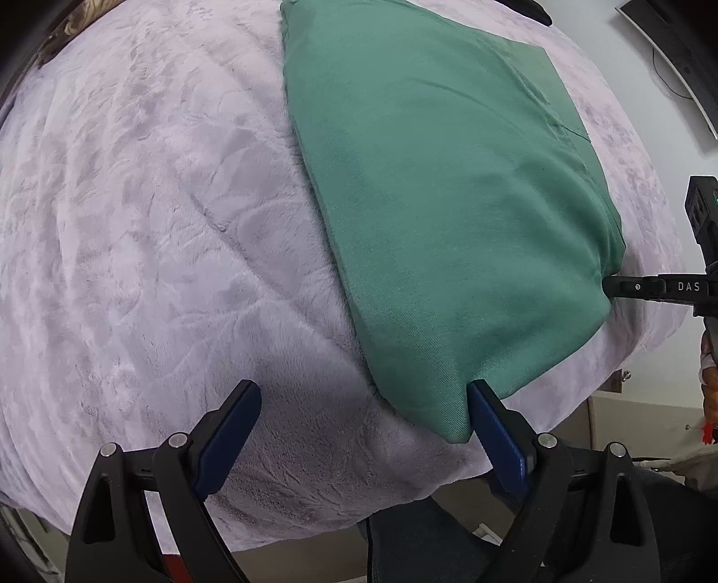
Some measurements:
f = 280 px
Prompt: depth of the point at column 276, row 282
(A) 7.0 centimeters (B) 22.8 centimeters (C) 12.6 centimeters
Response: C

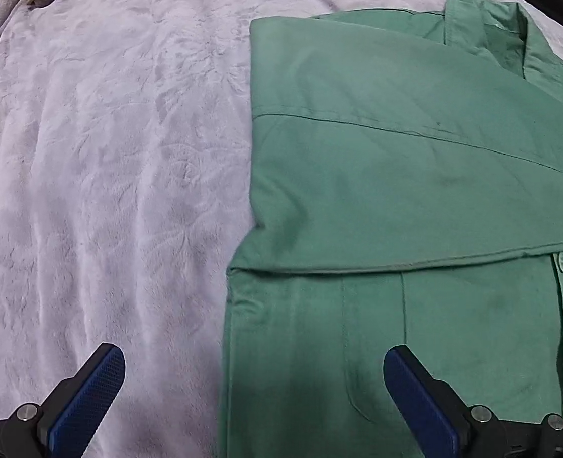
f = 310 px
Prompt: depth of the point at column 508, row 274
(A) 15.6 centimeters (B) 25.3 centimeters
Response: A

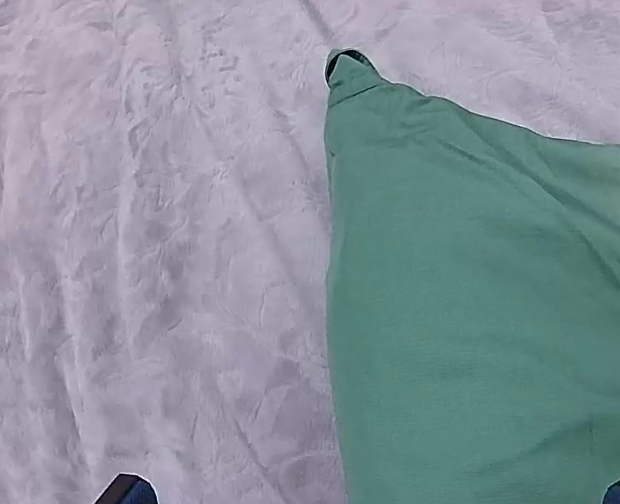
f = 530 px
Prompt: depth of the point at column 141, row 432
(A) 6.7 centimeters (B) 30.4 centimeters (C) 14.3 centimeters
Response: B

